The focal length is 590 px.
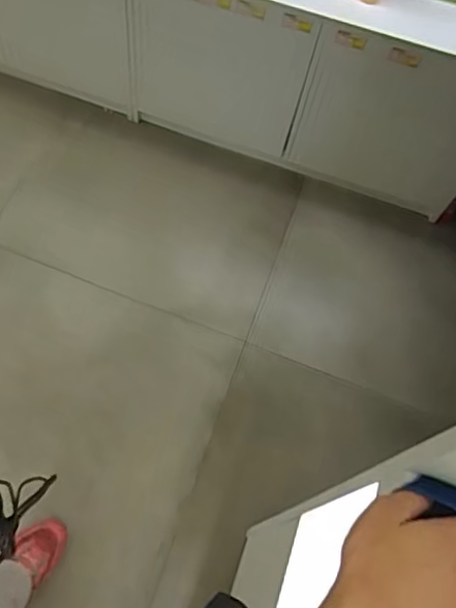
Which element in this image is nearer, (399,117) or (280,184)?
(399,117)

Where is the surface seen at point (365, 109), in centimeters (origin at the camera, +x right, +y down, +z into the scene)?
(33.4, -47.8, 142.7)

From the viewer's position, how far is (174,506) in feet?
4.490

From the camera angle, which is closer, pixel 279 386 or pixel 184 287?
pixel 279 386

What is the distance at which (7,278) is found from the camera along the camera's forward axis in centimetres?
155.3

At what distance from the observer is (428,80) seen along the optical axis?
129.8 centimetres

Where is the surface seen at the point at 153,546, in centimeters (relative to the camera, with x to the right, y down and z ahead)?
(-16.3, 51.5, 131.8)

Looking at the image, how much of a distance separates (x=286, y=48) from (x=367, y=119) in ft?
0.883

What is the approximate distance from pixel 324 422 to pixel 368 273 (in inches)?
18.88

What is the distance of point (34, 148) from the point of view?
1.811m

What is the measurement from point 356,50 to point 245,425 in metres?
0.908

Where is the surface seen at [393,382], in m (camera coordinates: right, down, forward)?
(0.408, 0.188, 1.528)

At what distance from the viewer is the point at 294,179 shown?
69.13 inches

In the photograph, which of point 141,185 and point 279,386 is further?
point 141,185

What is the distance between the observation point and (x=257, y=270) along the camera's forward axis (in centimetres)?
167.8

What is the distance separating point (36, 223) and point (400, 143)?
1.067 m

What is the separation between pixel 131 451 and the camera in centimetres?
141.8

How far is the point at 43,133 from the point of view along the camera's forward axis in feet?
5.997

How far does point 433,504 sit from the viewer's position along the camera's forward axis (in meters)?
0.478

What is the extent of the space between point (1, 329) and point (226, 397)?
59.4cm

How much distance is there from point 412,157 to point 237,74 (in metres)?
0.499
